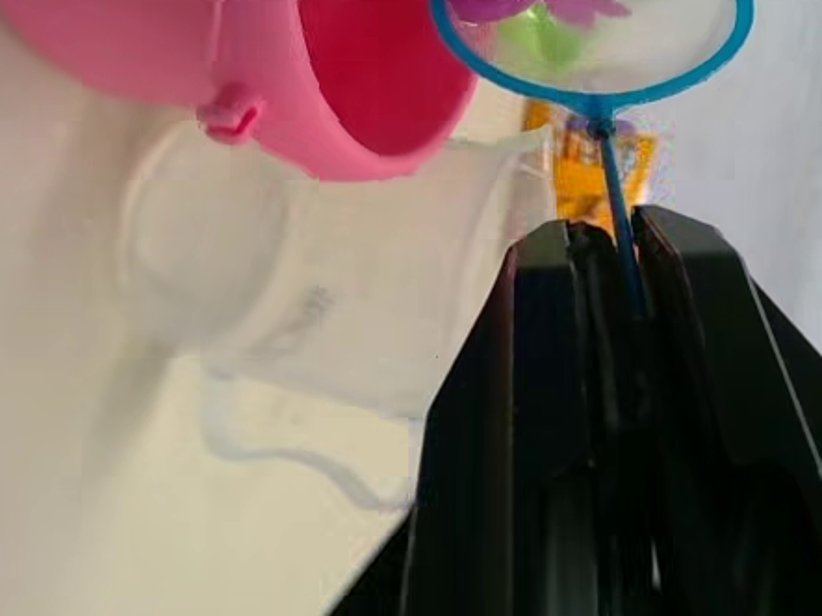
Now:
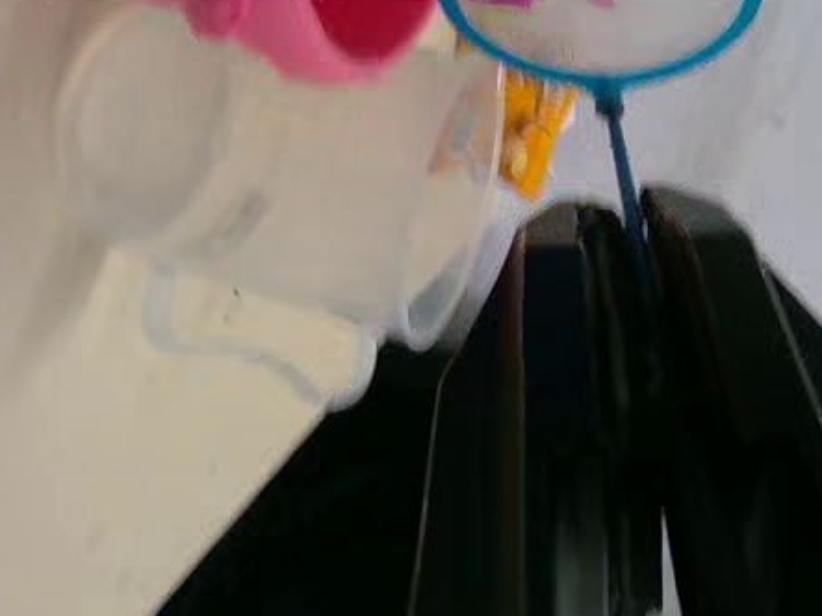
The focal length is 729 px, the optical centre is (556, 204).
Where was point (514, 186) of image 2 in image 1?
hidden
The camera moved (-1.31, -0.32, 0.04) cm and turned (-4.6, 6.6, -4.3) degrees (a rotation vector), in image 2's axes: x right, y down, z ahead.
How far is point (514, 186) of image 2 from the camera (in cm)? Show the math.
Same point in image 1: hidden, so can't triangulate
Estimated depth ≈ 44.2 cm
